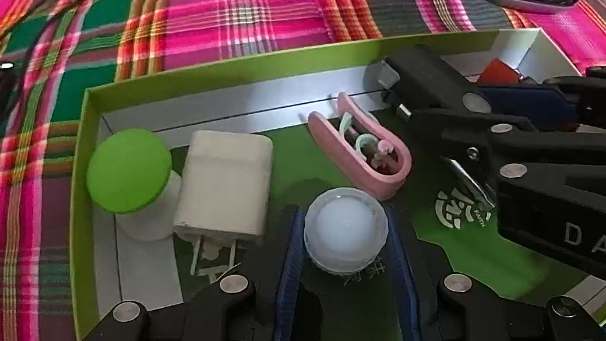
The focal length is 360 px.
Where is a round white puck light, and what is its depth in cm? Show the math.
Location: (346, 231)
Opposite edges: (344, 276), (348, 187)
Size in pixels = sqrt((348 - 344)**2 + (276 - 187)**2) = 89 px
Real size ~ 3.1 cm
Depth = focal length * real size / size in pixels = 360 * 3.1 / 89 = 12.5 cm
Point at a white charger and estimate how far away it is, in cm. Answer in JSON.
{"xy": [225, 184], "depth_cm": 11.9}
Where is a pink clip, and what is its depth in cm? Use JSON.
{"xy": [362, 146], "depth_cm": 14.6}
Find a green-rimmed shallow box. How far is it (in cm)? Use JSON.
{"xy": [86, 135], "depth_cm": 11.2}
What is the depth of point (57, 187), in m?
0.125
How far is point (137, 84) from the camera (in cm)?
12.6
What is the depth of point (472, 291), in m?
0.072
